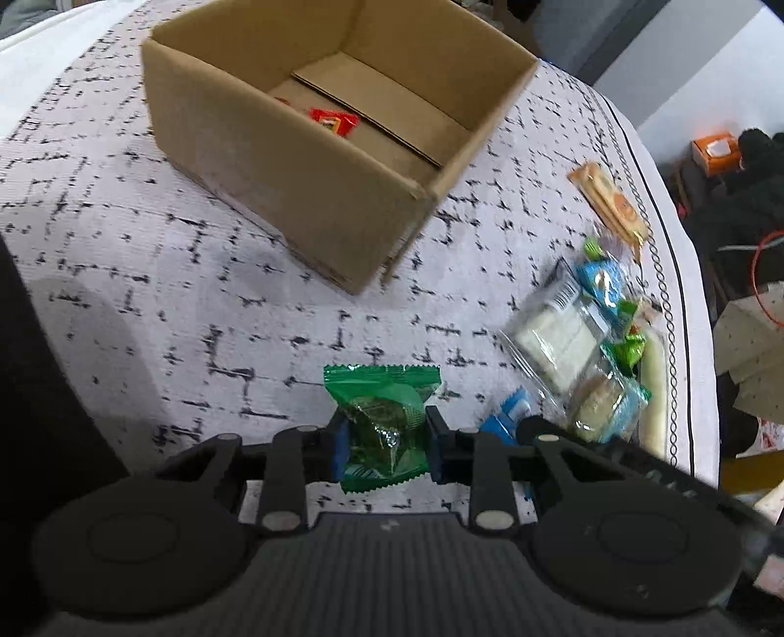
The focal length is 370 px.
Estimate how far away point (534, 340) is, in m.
0.20
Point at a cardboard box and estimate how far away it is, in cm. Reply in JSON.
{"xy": [428, 76], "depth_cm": 24.8}
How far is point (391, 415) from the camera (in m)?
0.13
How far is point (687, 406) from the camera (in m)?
0.26
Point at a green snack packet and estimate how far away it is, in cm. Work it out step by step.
Pixel: (382, 399)
Edges: (382, 365), (382, 486)
Apparent size = 486 − 365 = 121 px
Actual size ≈ 4.5 cm
Distance = focal length × actual size ÷ apparent size = 370 × 4.5 ÷ 121 = 13.8 cm
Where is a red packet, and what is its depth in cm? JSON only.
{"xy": [338, 122], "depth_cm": 19.9}
